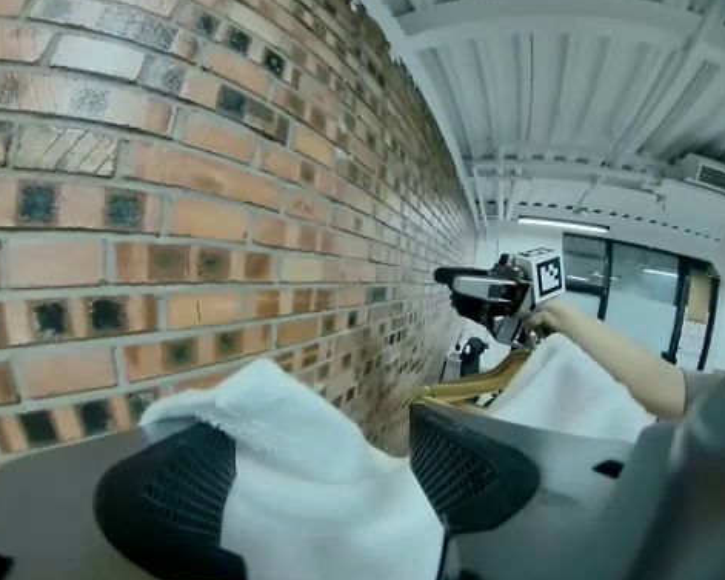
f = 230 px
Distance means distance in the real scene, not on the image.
Question: How far apart, point to point, are the spot at pixel (324, 153) and the spot at pixel (353, 102)? Tell me briefly.
Answer: 20.3 centimetres

Question: What distance is the spot at pixel (285, 316) from the camera at? Tell me briefly.
Answer: Approximately 40.5 centimetres.

Question: What's the depth of the spot at pixel (439, 470) in this frame? Tell me briefly.
Answer: Looks like 7.3 centimetres.

Question: please estimate depth for the spot at pixel (420, 319)
Tell me briefly.
Answer: Looks like 122.4 centimetres.

Question: Can you measure the spot at pixel (439, 470) to the spot at pixel (420, 319)? Answer in a sentence.
Answer: I'd say 118.7 centimetres.

Question: I'd like the distance from the camera to the spot at pixel (324, 153). Tell me briefly.
Answer: About 43.4 centimetres.

Question: Is the distance from the camera to the spot at pixel (424, 245) greater than the distance to the spot at pixel (353, 102)?
Answer: yes

